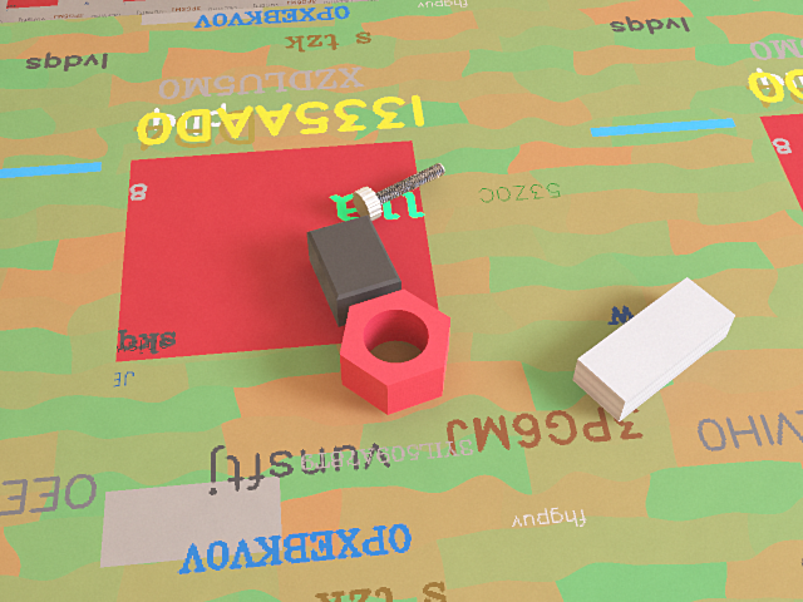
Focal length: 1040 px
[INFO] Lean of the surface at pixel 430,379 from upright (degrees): 0
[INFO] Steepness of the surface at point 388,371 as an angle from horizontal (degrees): 0
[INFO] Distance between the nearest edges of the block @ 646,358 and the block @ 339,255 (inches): 3
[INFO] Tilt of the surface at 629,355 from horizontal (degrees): 0
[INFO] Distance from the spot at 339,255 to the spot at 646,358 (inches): 5
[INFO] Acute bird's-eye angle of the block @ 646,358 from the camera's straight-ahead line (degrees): 50
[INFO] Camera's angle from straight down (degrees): 38
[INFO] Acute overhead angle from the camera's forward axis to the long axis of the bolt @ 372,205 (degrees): 56
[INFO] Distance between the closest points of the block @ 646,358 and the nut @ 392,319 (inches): 2
